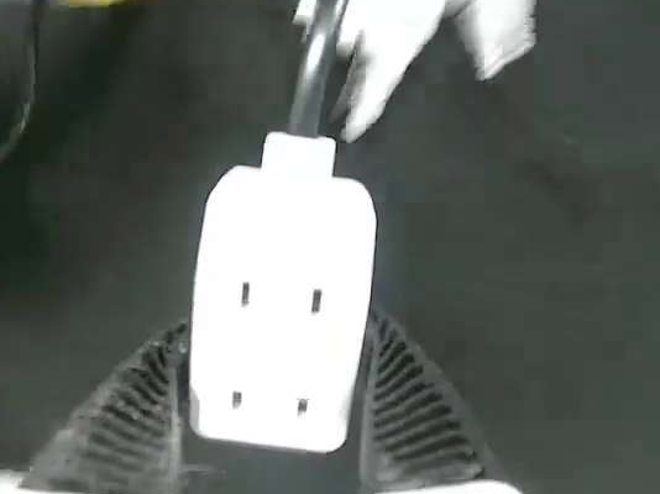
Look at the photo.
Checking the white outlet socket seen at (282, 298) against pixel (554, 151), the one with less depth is the white outlet socket seen at (282, 298).
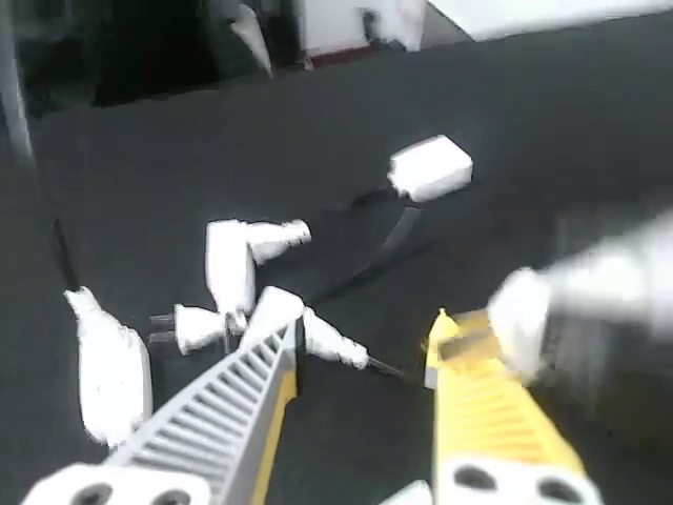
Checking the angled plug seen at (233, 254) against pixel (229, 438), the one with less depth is pixel (229, 438).
